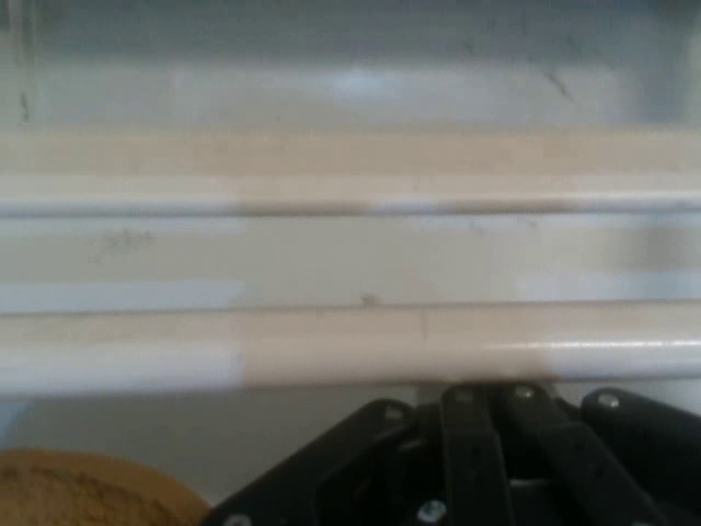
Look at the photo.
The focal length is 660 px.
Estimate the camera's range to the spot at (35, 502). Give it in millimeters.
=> Close to 178 mm.
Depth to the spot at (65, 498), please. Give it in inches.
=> The camera is 7.1 in from the spot at (65, 498).
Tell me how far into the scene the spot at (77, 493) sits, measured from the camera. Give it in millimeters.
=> About 179 mm.
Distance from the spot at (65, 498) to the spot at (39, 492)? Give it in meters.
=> The distance is about 0.007 m.
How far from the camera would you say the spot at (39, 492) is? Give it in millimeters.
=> About 179 mm.
